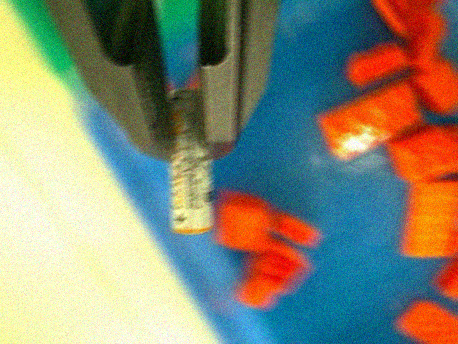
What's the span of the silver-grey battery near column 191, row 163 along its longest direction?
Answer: 4.7 centimeters
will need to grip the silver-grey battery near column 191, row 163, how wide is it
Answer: 1.3 centimeters
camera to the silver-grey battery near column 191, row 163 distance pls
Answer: 9.2 centimeters
